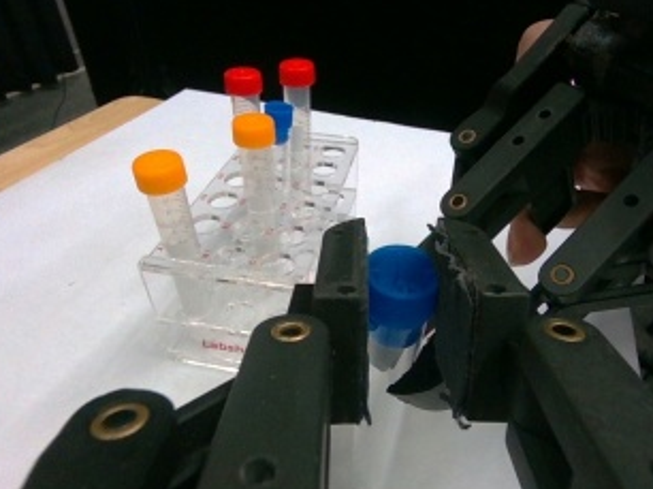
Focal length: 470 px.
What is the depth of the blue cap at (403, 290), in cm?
9.9
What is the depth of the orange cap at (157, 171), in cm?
18.4
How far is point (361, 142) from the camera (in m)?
0.483
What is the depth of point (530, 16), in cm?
75.1
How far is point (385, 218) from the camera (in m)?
0.377
